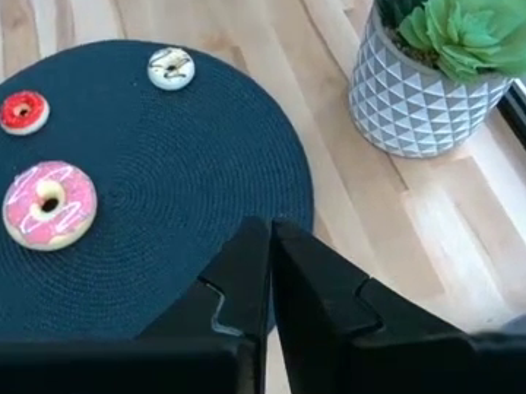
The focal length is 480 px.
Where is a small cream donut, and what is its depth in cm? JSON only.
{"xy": [170, 69], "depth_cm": 49.9}
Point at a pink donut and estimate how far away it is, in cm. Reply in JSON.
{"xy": [50, 200], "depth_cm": 44.1}
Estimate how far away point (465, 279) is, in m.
0.41
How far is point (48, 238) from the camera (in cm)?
40.8
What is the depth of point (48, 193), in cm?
43.4
